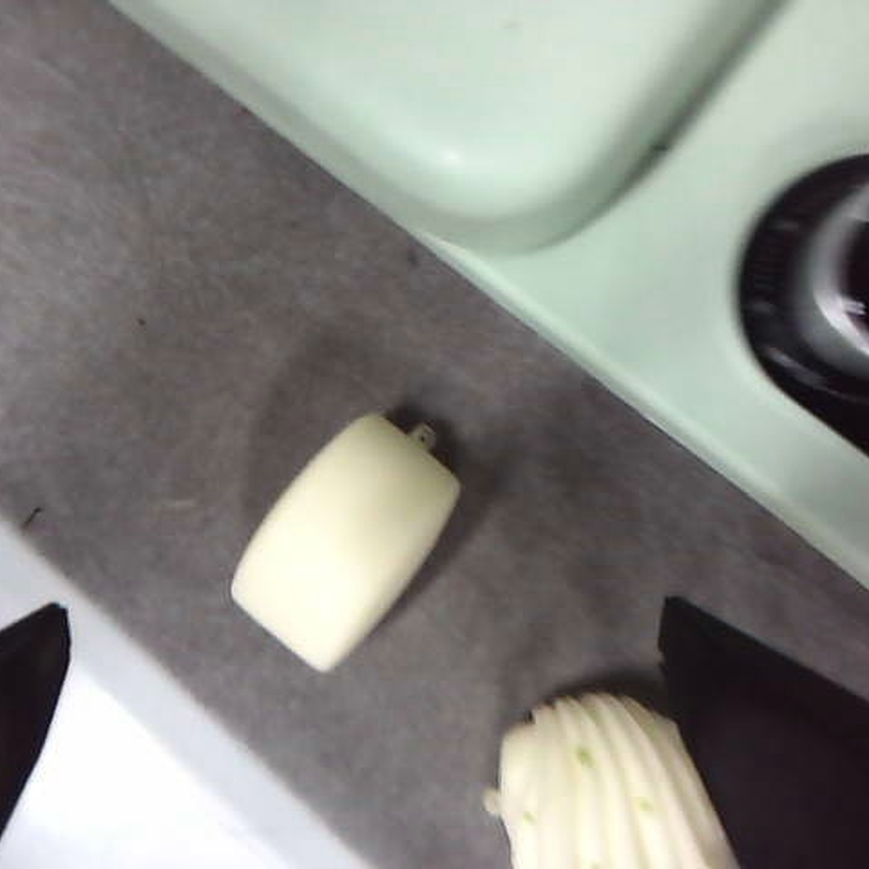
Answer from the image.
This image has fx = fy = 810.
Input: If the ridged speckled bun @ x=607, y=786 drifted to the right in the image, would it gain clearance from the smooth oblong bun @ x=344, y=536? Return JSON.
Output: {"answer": "yes"}
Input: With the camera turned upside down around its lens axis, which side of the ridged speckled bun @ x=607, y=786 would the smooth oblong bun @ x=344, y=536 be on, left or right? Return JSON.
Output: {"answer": "right"}
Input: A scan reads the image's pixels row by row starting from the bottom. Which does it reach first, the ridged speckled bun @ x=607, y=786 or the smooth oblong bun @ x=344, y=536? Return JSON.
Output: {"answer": "the ridged speckled bun"}
